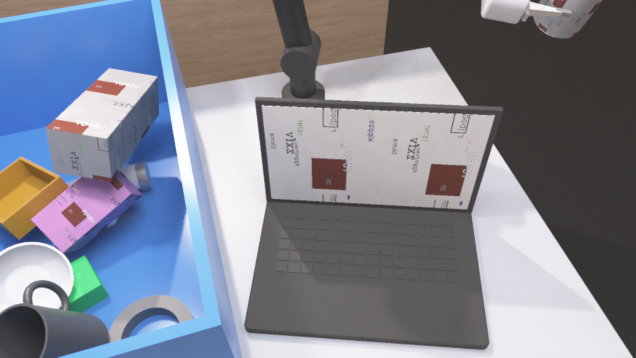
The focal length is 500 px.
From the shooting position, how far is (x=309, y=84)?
0.902 m

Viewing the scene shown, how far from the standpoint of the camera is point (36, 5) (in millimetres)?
1093

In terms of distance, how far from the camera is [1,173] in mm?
794

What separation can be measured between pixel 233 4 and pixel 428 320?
2.902ft

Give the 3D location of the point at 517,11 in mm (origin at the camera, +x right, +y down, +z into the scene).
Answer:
(280, -234, 699)

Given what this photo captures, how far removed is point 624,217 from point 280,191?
1.432 m

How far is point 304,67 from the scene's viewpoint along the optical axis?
85.5 cm

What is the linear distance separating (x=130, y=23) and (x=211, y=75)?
1.674 ft

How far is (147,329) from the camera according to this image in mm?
678

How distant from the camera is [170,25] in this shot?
1.205 m

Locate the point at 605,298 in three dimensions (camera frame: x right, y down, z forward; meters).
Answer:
(0.869, 0.361, 1.504)

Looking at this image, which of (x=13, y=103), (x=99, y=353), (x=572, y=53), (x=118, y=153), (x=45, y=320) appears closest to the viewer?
(x=99, y=353)

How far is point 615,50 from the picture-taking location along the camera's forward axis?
2.279 metres

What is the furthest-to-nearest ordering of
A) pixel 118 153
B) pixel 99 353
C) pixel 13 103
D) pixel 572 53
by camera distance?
pixel 572 53 → pixel 13 103 → pixel 118 153 → pixel 99 353

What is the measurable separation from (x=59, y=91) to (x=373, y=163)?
0.580 m

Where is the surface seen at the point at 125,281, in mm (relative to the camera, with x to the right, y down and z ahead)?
(-279, 149, 725)

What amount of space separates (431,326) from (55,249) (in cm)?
51.5

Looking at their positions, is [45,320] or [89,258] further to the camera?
[89,258]

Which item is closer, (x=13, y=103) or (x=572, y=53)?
(x=13, y=103)

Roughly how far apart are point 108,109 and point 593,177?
67.11 inches

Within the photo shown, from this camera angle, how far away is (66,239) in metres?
0.687

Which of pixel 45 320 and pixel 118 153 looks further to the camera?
pixel 118 153

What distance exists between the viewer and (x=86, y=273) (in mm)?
695
